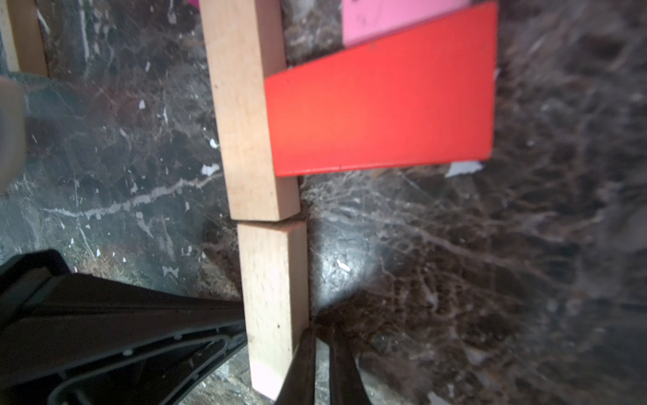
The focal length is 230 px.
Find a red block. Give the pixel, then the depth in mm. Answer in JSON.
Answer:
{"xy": [381, 98], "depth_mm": 59}

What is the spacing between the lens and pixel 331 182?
85 millimetres

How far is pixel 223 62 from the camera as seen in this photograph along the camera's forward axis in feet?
0.259

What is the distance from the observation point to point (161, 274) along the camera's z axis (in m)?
0.154

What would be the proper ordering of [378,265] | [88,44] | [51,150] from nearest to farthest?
1. [378,265]
2. [88,44]
3. [51,150]

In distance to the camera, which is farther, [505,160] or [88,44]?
[88,44]

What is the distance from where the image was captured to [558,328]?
0.062 m

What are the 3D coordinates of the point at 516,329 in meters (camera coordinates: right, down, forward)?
(0.058, 0.033, 0.066)

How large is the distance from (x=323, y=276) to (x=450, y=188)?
5.6cm

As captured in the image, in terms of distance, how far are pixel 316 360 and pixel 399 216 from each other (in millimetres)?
74

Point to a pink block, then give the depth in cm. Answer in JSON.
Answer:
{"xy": [392, 17], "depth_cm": 5.4}

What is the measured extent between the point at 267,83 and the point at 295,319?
0.263 ft

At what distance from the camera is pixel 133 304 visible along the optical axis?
92 millimetres

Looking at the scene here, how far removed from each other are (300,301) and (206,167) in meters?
0.076

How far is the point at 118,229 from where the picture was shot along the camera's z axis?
171mm

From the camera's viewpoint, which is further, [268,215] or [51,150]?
[51,150]

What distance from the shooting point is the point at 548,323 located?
2.47 inches

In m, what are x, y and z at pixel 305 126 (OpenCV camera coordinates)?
(-0.005, -0.023, 0.069)

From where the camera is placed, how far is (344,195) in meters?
0.083
